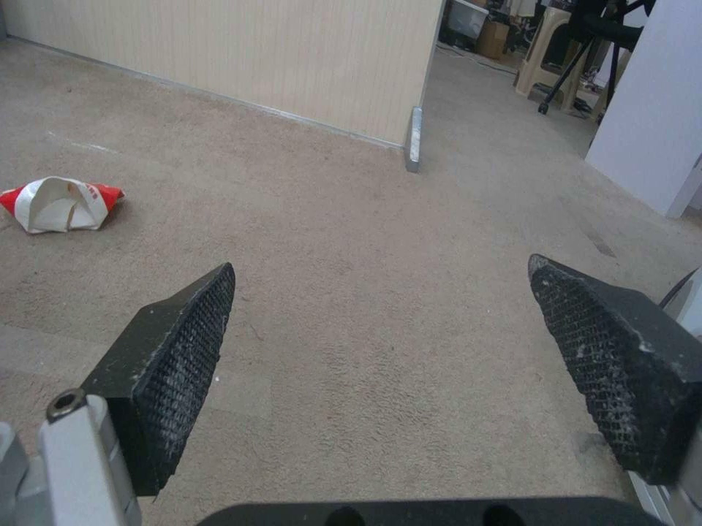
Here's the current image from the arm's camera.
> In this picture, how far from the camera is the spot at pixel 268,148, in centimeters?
97.5 centimeters.
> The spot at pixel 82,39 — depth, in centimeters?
112.5 centimeters.
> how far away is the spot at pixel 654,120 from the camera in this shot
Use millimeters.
1356 millimeters.
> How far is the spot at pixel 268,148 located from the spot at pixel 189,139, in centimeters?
19.8 centimeters.
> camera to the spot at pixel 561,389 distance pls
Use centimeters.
60.3 centimeters.
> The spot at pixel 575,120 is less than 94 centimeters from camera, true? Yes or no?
No.
